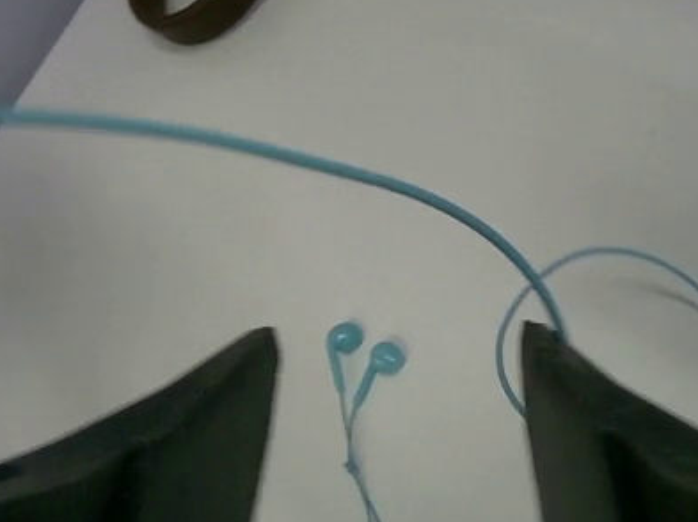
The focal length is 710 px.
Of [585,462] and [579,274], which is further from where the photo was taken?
[579,274]

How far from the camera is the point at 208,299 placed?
1.474 ft

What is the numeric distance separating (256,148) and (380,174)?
0.105 meters

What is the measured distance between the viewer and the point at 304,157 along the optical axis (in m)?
0.428

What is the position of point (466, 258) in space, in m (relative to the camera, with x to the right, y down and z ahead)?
(0.059, -0.001, 0.350)

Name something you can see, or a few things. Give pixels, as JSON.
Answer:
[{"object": "cable", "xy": [295, 157]}]

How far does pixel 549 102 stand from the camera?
350mm

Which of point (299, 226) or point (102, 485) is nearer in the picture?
point (102, 485)

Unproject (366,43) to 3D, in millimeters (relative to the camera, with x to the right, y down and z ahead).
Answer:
(12, -137, 440)

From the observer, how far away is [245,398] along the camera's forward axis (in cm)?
12.5

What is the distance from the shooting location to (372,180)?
390mm

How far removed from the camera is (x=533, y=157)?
0.346 meters

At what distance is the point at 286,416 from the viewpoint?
38.5 centimetres

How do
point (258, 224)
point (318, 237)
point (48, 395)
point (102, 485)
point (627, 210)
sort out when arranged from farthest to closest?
point (48, 395), point (258, 224), point (318, 237), point (627, 210), point (102, 485)

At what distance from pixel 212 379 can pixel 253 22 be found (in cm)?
44.4

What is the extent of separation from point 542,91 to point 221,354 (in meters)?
0.277

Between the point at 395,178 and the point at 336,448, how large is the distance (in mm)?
146

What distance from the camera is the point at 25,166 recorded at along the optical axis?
0.632m
